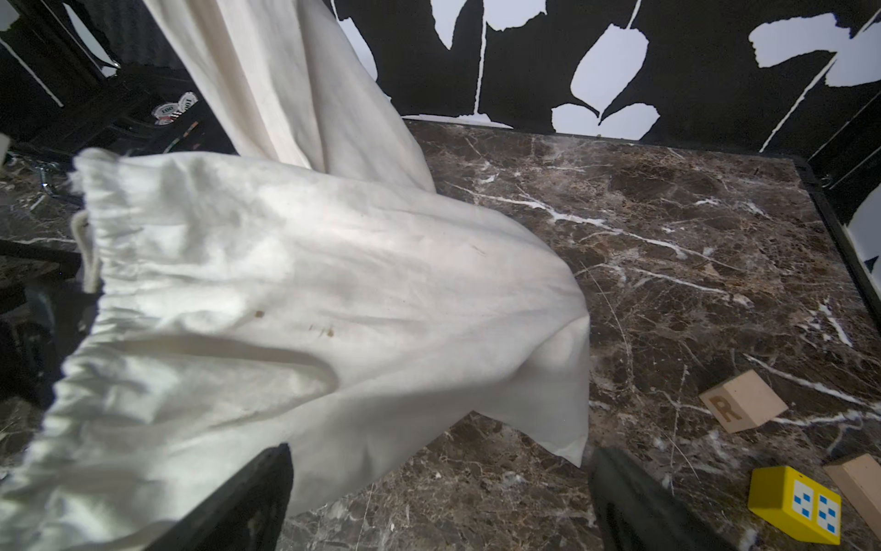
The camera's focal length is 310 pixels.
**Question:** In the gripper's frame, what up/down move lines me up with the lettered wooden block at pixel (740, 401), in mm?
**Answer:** down: 86

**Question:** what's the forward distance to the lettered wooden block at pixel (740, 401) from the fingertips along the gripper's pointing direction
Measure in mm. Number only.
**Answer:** 107

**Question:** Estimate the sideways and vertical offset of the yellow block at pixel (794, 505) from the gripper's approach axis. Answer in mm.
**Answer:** right: 227; down: 117

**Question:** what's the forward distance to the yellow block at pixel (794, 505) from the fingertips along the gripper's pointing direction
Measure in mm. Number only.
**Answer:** 56

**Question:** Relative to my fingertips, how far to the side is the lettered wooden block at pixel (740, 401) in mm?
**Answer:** right: 224

